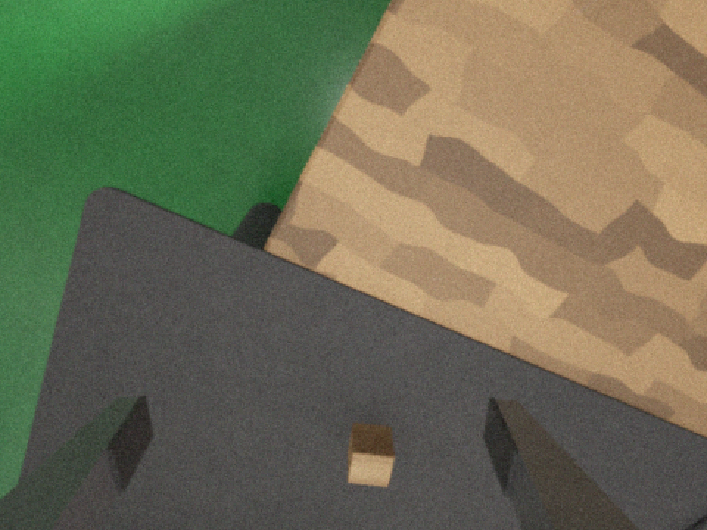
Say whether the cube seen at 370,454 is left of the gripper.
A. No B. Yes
A
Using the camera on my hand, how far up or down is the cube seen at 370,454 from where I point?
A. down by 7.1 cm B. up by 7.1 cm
A
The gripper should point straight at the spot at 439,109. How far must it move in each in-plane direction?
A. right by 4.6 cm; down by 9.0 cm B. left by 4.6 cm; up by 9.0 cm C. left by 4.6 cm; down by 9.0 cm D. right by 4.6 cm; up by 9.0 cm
D
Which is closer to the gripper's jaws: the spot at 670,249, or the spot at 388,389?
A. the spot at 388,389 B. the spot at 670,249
A
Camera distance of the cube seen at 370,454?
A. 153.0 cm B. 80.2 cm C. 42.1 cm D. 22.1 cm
D
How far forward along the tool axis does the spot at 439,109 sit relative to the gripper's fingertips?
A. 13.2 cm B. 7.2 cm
B
